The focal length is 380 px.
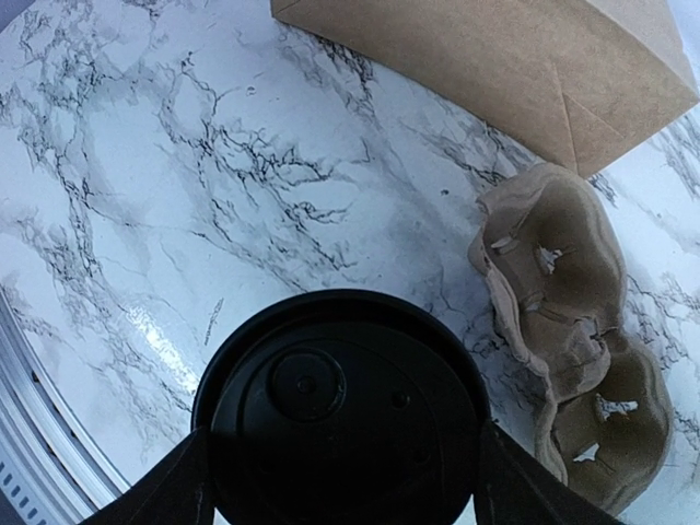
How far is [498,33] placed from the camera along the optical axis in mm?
168

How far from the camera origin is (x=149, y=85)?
231 millimetres

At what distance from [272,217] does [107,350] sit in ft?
0.443

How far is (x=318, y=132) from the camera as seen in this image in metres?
0.229

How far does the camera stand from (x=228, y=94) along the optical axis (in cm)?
23.1

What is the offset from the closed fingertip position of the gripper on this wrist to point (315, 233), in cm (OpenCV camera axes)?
(-1.6, -6.7, 12.5)

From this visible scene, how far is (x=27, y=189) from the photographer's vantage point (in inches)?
8.47

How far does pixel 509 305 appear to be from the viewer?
0.168m

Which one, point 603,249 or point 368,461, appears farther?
point 603,249

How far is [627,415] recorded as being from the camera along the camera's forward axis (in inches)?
7.23

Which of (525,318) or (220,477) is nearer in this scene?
(220,477)

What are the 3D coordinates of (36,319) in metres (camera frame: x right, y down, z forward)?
(-0.211, 0.042, 0.201)

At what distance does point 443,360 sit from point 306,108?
0.193 meters

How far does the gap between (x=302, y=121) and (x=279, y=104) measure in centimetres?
2.1

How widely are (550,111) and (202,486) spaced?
9.80 inches

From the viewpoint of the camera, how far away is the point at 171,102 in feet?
0.752

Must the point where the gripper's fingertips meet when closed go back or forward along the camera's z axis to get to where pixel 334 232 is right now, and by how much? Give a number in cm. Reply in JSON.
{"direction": "forward", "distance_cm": 12.6}

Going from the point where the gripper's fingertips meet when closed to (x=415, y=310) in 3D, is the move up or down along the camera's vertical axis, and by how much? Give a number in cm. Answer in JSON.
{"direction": "up", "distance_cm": 3.8}

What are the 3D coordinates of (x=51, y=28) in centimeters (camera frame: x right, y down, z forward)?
(-27.8, -22.2, 24.1)

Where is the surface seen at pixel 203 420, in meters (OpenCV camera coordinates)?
(-0.038, 0.045, 0.094)

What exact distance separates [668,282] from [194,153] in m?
0.372

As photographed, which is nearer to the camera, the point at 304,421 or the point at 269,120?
the point at 304,421

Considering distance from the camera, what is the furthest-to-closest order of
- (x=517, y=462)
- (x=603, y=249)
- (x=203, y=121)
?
(x=203, y=121) → (x=603, y=249) → (x=517, y=462)

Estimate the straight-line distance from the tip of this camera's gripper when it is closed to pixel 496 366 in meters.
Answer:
0.150

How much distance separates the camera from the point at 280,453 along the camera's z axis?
0.086 m

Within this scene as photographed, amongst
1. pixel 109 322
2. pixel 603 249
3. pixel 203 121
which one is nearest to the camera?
pixel 603 249

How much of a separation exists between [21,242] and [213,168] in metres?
0.163
